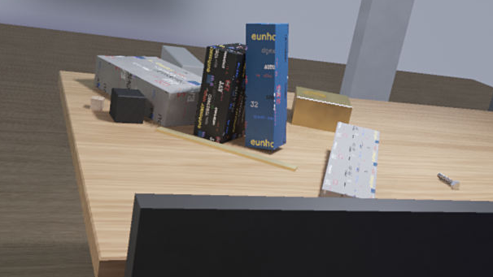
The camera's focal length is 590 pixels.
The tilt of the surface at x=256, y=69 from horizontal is 90°.
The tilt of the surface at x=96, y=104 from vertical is 1°.
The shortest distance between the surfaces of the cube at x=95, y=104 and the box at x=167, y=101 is 0.05 m.
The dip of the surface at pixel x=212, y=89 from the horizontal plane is 90°.
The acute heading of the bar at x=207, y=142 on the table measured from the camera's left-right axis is 20°.
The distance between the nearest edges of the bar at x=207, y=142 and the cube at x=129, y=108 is 0.03 m.
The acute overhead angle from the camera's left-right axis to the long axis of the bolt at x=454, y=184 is 67°.
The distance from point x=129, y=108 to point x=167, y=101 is 0.06 m.
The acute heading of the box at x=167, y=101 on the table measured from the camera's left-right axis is 49°.
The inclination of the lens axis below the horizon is 17°.
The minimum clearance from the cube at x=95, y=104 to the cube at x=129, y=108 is 0.02 m.
